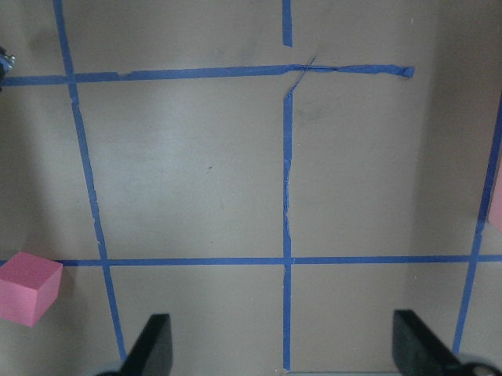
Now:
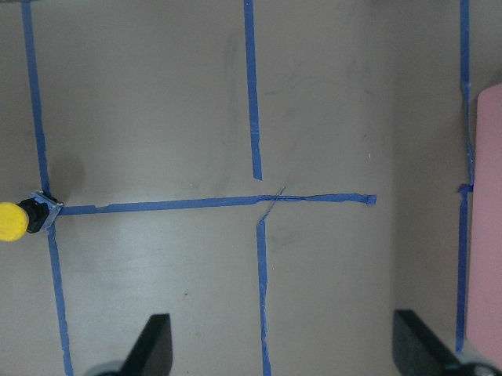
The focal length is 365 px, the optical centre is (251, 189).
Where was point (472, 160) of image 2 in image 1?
out of view
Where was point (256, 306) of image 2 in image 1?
[279, 182]
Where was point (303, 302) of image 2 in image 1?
[326, 180]
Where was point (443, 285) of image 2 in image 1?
[472, 167]
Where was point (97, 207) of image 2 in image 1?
[120, 74]
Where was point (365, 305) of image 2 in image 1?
[389, 184]
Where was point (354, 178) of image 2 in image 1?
[392, 47]
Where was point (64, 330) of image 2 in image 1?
[94, 198]
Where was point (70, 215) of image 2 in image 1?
[93, 82]
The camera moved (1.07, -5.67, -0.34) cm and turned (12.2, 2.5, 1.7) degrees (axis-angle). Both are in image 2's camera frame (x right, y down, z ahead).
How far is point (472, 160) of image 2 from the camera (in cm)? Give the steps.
Match in image 1: out of view, so can't triangulate
Estimated depth ~ 41.3 cm
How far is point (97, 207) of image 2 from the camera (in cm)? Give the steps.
Match in image 1: (120, 74)
Lens distortion: small
Corrected for the turn = (120, 74) rotated by (-12.2, -2.5, -1.7) degrees = (105, 158)
Parallax in y = 158 - 207 = -49 px
Pixels from centre = 158 - 189 = -31 px
Depth = (focal length * move down - pixels from centre * move ahead) / parallax = (365 * (-5.67) - (-31) * (-0.34)) / (-49) = (-2069.55 - 10.54) / (-49) = -2080.09 / (-49) = 42.5 cm
